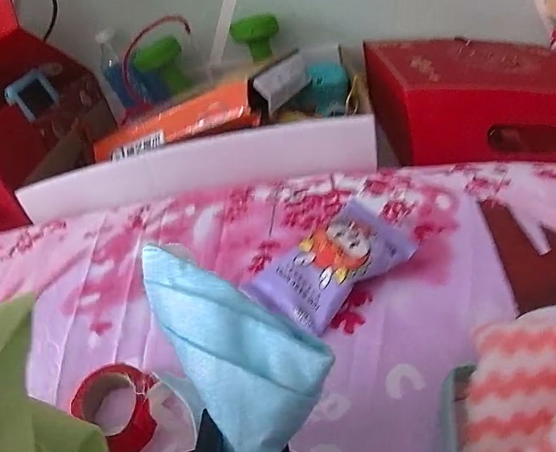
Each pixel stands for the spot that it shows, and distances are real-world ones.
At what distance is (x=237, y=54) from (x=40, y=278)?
0.48m

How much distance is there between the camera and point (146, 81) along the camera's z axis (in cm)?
60.6

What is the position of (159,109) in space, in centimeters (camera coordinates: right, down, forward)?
(-14.5, -15.4, 50.0)

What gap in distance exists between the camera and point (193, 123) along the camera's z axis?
0.42 meters

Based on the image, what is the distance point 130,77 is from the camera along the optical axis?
599 millimetres

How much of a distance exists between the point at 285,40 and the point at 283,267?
492 millimetres

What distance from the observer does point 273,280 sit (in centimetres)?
26.0

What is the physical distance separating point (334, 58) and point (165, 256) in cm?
58.0

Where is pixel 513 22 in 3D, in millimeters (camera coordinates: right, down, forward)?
(401, -368, 563)

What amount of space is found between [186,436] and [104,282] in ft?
0.53

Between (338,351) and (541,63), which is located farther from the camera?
(541,63)

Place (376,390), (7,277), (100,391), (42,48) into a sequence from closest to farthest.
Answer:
(376,390) → (100,391) → (7,277) → (42,48)

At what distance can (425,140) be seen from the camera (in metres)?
0.42

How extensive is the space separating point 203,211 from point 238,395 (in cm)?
27.7

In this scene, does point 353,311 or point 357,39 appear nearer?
point 353,311

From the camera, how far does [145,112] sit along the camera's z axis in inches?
21.46

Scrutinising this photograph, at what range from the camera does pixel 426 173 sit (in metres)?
0.35

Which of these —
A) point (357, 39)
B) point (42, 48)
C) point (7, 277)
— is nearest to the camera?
point (7, 277)

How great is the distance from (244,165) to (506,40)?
53.9cm

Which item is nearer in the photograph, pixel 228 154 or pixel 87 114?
pixel 228 154

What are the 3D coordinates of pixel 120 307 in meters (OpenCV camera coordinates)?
(-0.114, 0.057, 0.282)

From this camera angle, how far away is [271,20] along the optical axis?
0.56 meters

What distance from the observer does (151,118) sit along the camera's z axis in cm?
46.4
